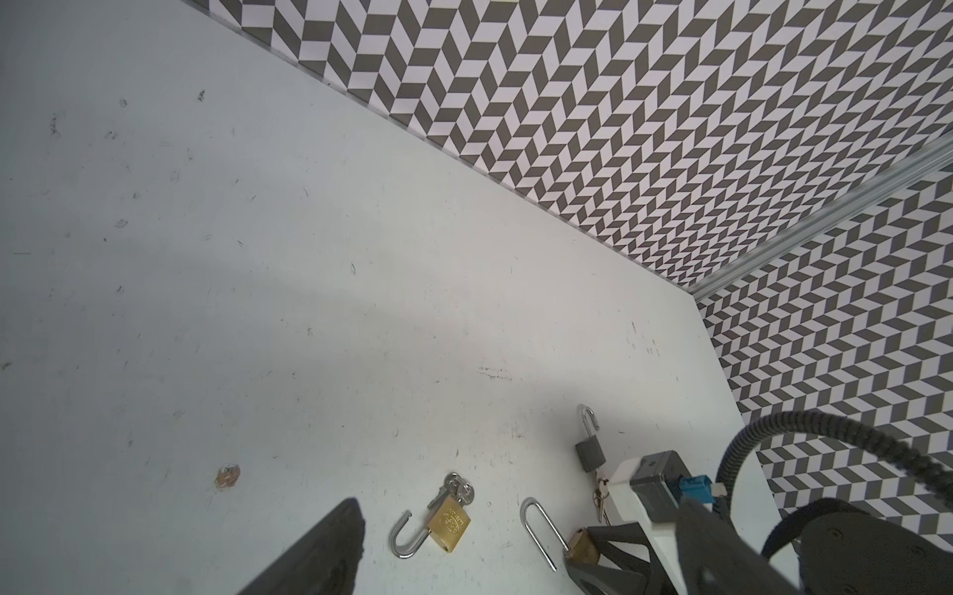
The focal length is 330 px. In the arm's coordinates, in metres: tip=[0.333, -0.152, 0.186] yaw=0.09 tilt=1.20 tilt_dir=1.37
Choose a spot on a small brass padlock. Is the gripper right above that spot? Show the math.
Small brass padlock: at (448, 523)
Spot straight below the gripper: (347, 561)
Gap right in the picture ≈ 0.062 m
Gap up in the picture ≈ 0.022 m
Picture right, in the arm's axes = (cos(yaw), sin(yaw)) = (cos(0.09), sin(0.09)) = (0.996, 0.090)
Picture up, in the arm's axes = (-sin(yaw), cos(yaw)) = (-0.090, 0.996)
Move = gap right × picture right + gap up × picture up = 0.062 × (0.996, 0.090) + 0.022 × (-0.090, 0.996) = (0.060, 0.027) m
Goal = tip + move = (0.333, -0.152) + (0.060, 0.027) = (0.393, -0.125) m
Distance to move = √(0.060² + 0.027²) = 0.066 m
Lined up (within 0.02 m)? 0.066 ≥ 0.02, so no
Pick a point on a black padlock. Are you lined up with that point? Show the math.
Black padlock: at (587, 449)
Spot straight below the gripper: (347, 561)
Gap right in the picture ≈ 0.216 m
Gap up in the picture ≈ 0.100 m
Picture right, in the arm's axes = (cos(yaw), sin(yaw)) = (cos(0.09), sin(0.09)) = (0.996, 0.090)
Picture up, in the arm's axes = (-sin(yaw), cos(yaw)) = (-0.090, 0.996)
Move = gap right × picture right + gap up × picture up = 0.216 × (0.996, 0.090) + 0.100 × (-0.090, 0.996) = (0.206, 0.119) m
Goal = tip + move = (0.333, -0.152) + (0.206, 0.119) = (0.539, -0.033) m
Distance to move = √(0.206² + 0.119²) = 0.238 m
Lined up (within 0.02 m)? 0.238 ≥ 0.02, so no
